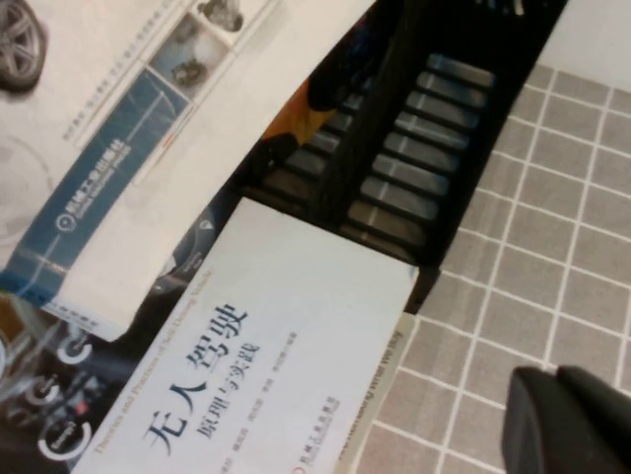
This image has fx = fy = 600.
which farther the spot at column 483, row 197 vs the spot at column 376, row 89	the spot at column 483, row 197
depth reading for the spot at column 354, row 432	28 cm
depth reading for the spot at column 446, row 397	39 cm
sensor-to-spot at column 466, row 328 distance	41 cm
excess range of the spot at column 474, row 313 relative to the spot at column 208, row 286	11 cm
